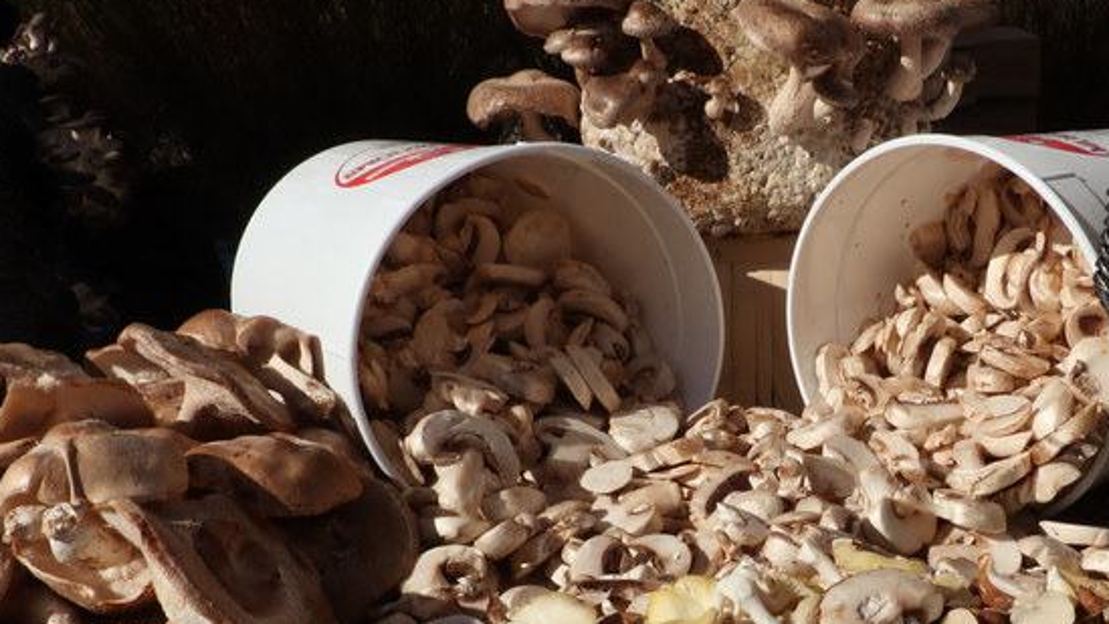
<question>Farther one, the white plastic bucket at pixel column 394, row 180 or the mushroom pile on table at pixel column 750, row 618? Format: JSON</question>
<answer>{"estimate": "white plastic bucket"}</answer>
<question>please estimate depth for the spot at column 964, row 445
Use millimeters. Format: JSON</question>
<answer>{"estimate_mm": 842}</answer>
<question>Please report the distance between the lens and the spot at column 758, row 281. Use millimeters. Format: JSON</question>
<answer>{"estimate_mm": 1043}</answer>
